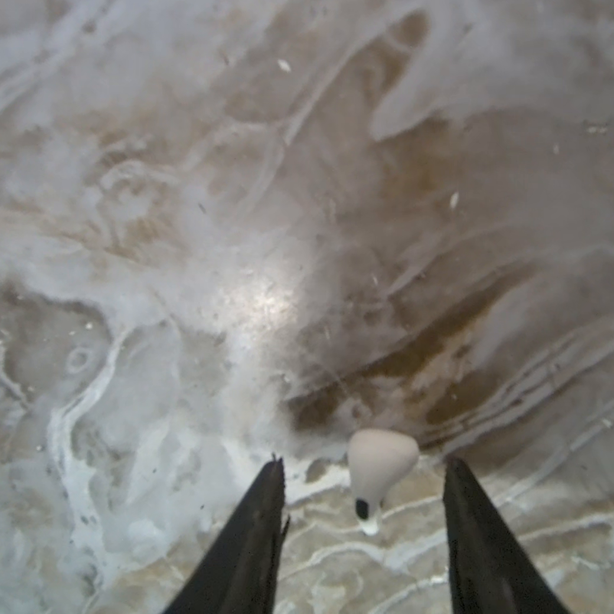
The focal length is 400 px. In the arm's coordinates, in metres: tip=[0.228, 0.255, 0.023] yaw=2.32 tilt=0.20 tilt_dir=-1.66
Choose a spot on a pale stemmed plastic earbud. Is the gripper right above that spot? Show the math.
Pale stemmed plastic earbud: at (383, 452)
Going straight down, the gripper lands at: (364, 455)
Error right in the image ≈ 0.005 m
Error up in the image ≈ 0.001 m
Image right, in the arm's axes = (cos(yaw), sin(yaw)) = (cos(2.32), sin(2.32)) = (-0.681, 0.732)
Image up, in the arm's axes = (-sin(yaw), cos(yaw)) = (-0.732, -0.681)
Move = error right * image right + error up * image up = 0.005 * (-0.681, 0.732) + 0.001 * (-0.732, -0.681) = (-0.004, 0.003) m
Target = tip + move = (0.228, 0.255) + (-0.004, 0.003) = (0.224, 0.258) m
Distance to move = sqrt((-0.004)^2 + 0.003^2) = 0.005 m
Lined up (within 0.02 m)? 0.005 < 0.02, so yes
